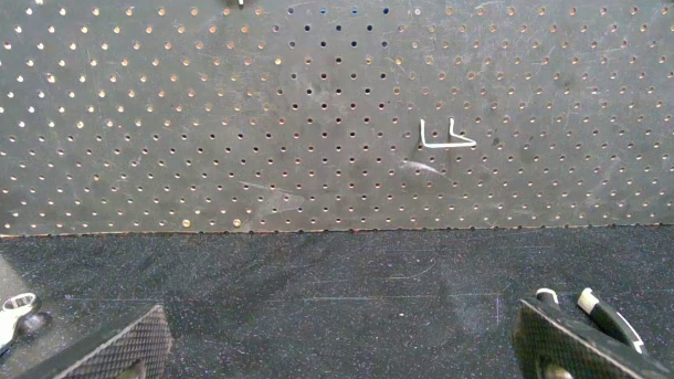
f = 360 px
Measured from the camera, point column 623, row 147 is 35 centimetres away.
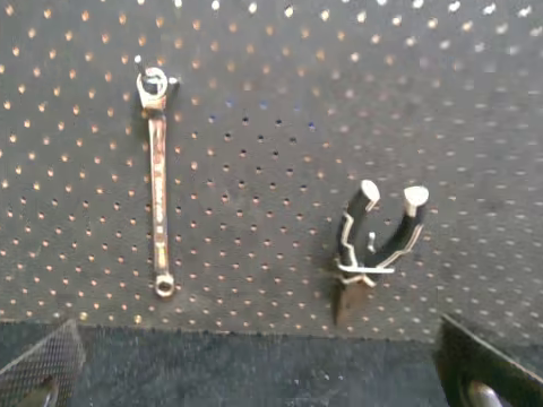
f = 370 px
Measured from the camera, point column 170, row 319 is 36 centimetres away.
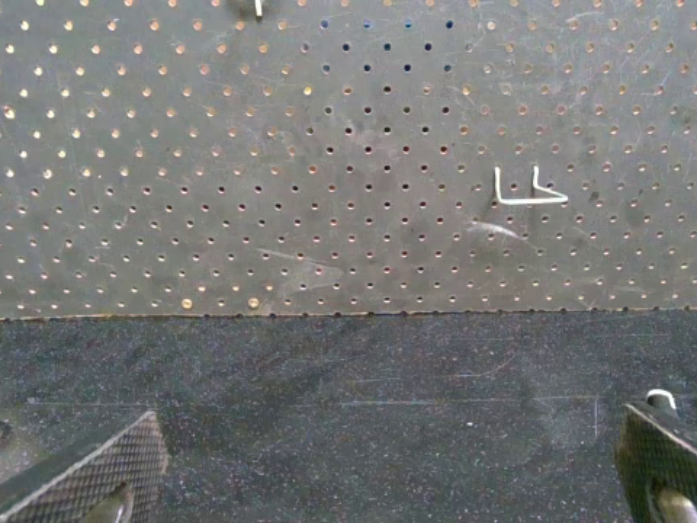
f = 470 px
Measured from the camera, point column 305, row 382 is 32 centimetres away.
